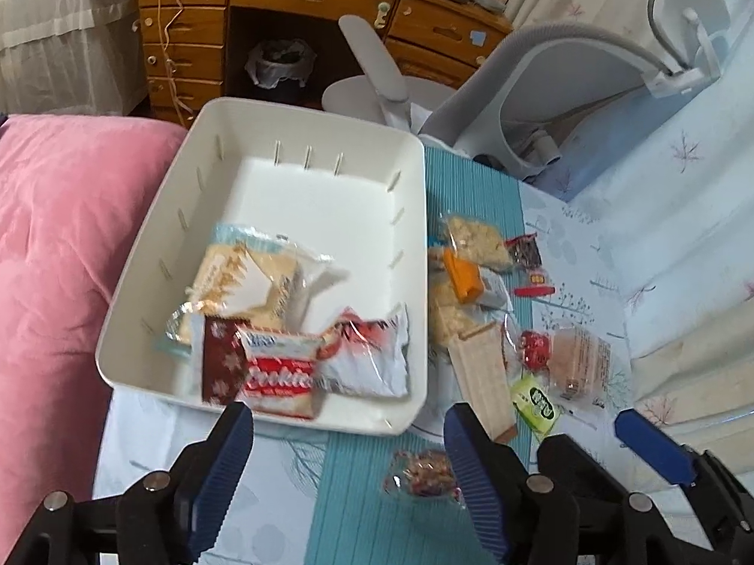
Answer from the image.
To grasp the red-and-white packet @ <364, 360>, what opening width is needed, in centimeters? approximately 7.1 centimeters
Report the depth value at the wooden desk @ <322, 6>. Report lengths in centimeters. approximately 78.6 centimeters
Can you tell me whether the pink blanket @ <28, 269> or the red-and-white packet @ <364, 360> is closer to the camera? the red-and-white packet
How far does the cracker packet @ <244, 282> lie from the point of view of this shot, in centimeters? approximately 32.4 centimeters
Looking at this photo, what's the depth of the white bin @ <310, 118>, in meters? approximately 0.365 meters
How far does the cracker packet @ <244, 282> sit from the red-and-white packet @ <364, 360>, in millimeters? approximately 130 millimeters
